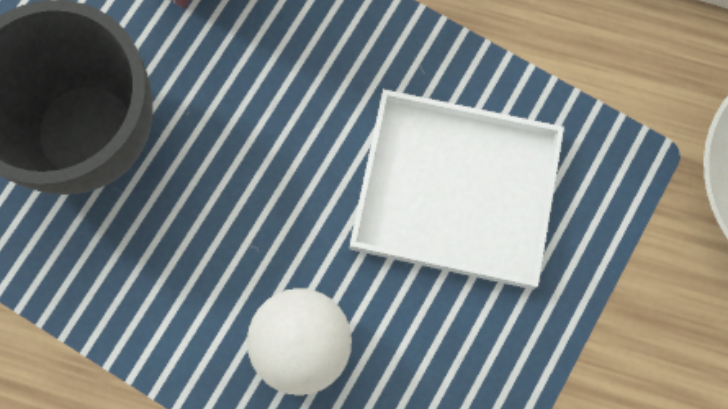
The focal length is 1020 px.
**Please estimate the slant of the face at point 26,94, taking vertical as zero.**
about 18°

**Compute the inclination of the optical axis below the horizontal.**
about 79°

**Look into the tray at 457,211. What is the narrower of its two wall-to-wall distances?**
about 63 mm

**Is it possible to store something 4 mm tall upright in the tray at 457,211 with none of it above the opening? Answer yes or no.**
yes

